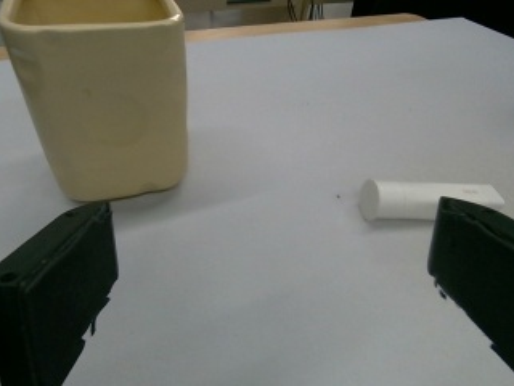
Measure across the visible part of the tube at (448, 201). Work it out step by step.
Real size ≈ 9.3 cm
Opposite edges: (358, 201), (503, 201)
Size in the image = 503 - 358 = 145 px
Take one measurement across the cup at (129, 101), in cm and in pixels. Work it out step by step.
Real size ≈ 8.0 cm
Opposite edges: (26, 101), (187, 101)
Size in the image = 187 - 26 = 161 px
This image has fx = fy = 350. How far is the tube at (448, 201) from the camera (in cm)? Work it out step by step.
Depth = focal length · real size / size in the image = 350 · 9.3 / 145 = 22.4 cm
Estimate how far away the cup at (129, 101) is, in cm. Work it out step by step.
Depth = focal length · real size / size in the image = 350 · 8.0 / 161 = 17.4 cm
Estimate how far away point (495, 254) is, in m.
0.071
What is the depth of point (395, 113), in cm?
33.9
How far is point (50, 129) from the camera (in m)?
0.178
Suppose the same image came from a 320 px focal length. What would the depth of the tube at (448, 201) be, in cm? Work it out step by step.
Depth = focal length · real size / size in the image = 320 · 9.3 / 145 = 20.5 cm
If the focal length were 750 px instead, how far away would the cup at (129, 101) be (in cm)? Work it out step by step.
Depth = focal length · real size / size in the image = 750 · 8.0 / 161 = 37.3 cm
